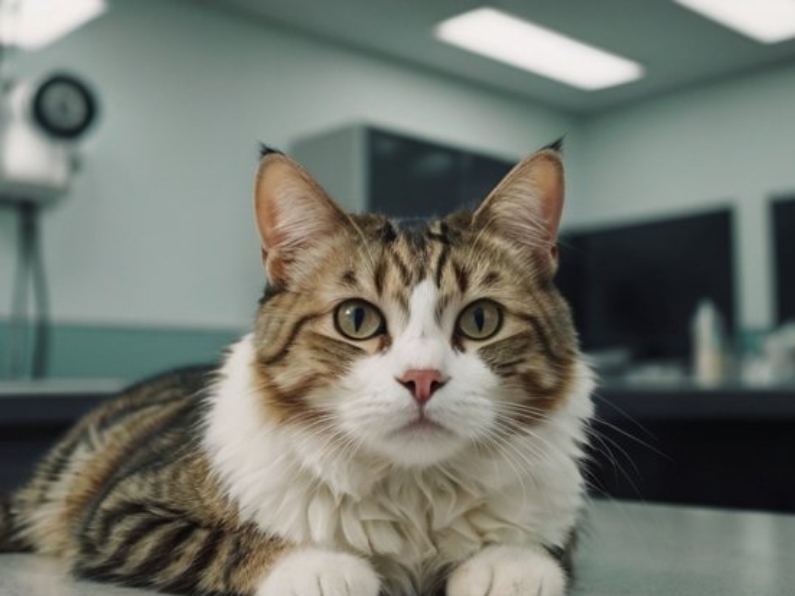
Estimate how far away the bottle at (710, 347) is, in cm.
357.6
